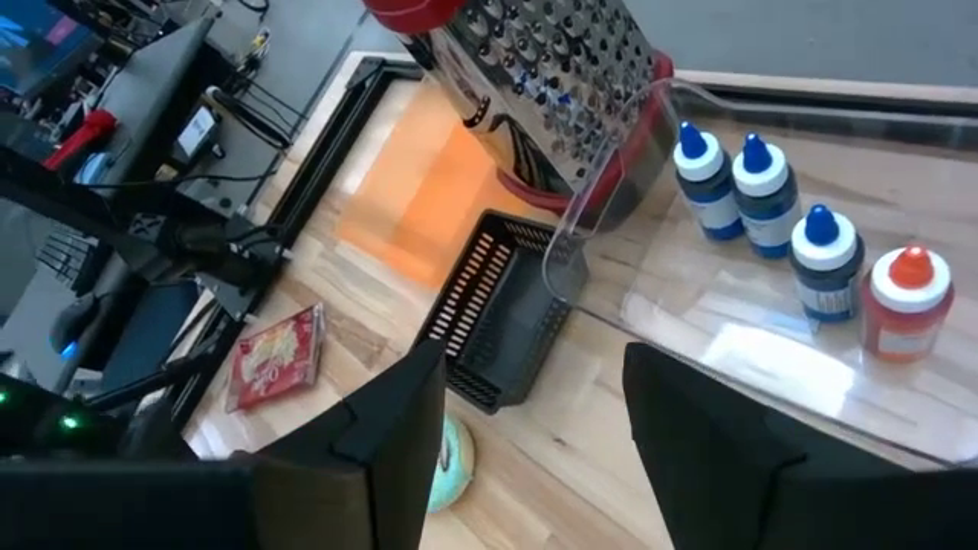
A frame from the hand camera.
Jaw opening for the white cap seen at [758, 182]? Use m. Format: JSON
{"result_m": 0.030}
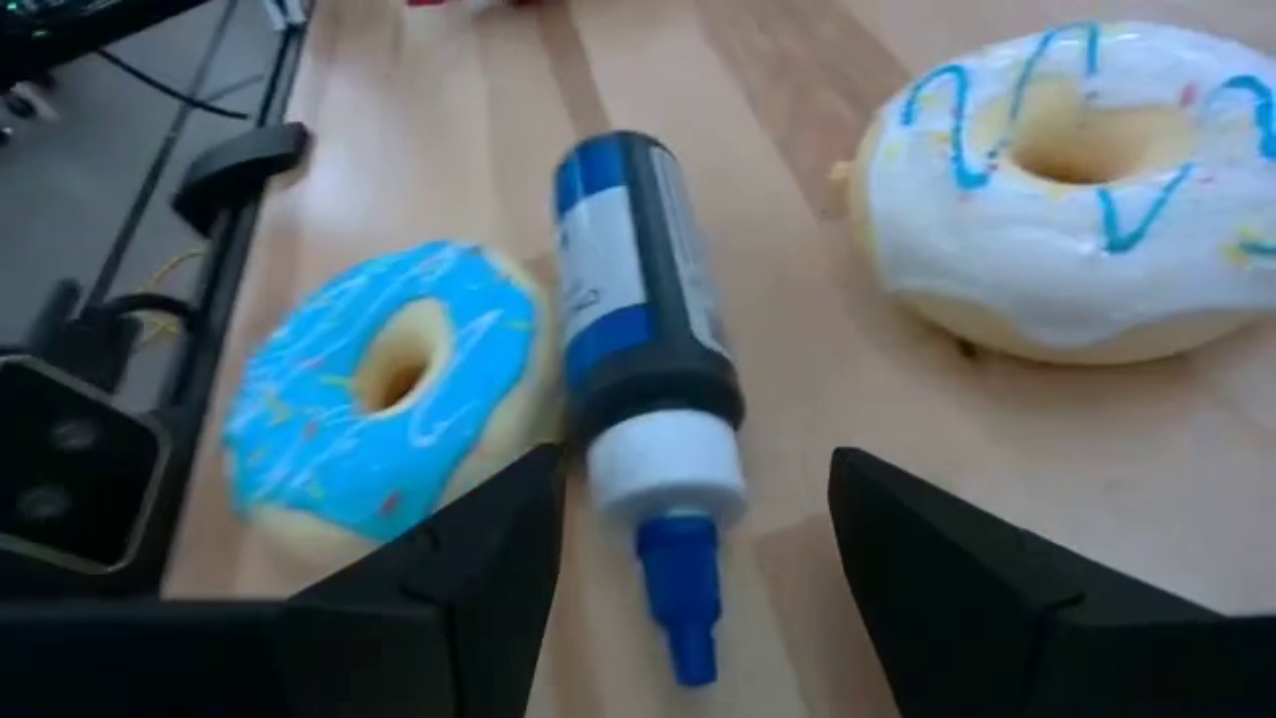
Jaw opening for the blue-capped bottle seen at [652, 387]? Use m. Format: JSON
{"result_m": 0.031}
